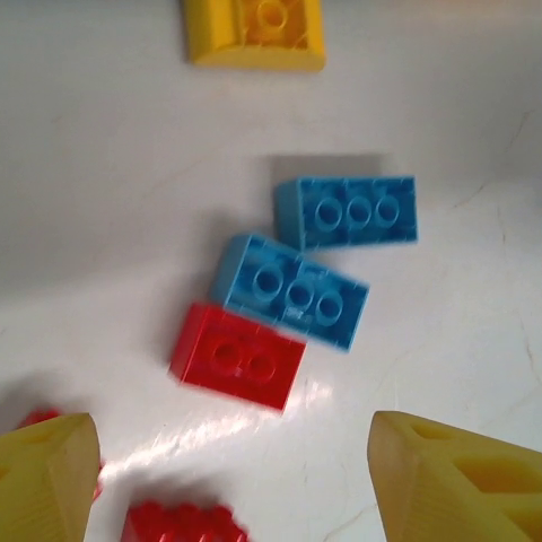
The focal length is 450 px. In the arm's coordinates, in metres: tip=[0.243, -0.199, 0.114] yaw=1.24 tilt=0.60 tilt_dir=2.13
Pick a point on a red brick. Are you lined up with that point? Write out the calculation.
Red brick: at (185, 525)
Going straight down, the gripper lands at: (139, 357)
Error right in the image: about 0.014 m
Error up in the image: about -0.065 m
Image right, in the arm's axes = (cos(yaw), sin(yaw)) = (cos(1.24), sin(1.24)) = (0.325, 0.946)
Image up, in the arm's axes = (-sin(yaw), cos(yaw)) = (-0.946, 0.325)
Move = error right * image right + error up * image up = 0.014 * (0.325, 0.946) + (-0.065) * (-0.946, 0.325) = (0.066, -0.008) m
New position = tip + move = (0.243, -0.199) + (0.066, -0.008) = (0.309, -0.207) m
Distance to move = sqrt(0.066^2 + (-0.008)^2) = 0.066 m
Lined up (within 0.02 m)? 0.066 >= 0.02, so no
